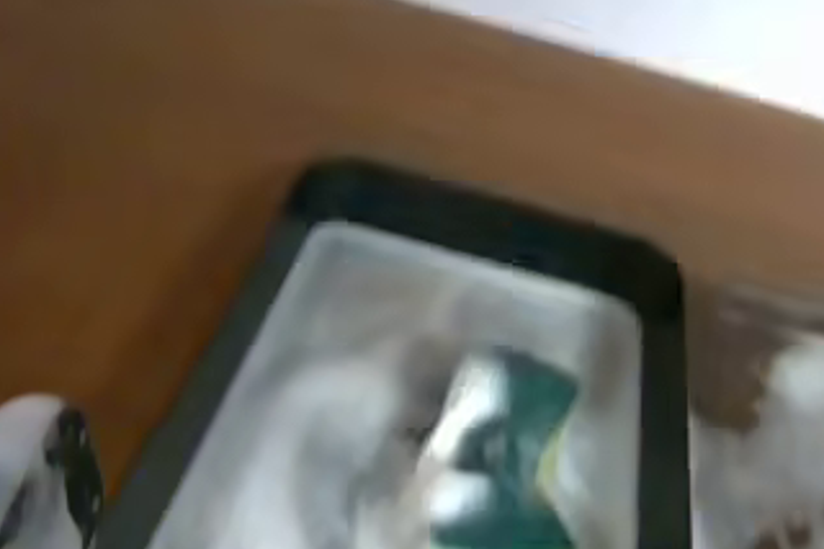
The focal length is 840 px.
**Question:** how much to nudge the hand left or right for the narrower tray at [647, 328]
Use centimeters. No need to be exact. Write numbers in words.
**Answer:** six centimetres to the right

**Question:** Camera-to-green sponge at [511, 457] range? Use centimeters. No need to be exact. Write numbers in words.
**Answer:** thirty centimetres

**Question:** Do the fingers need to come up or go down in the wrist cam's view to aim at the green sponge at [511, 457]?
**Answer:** down

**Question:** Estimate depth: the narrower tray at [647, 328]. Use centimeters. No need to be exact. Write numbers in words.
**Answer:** forty-one centimetres

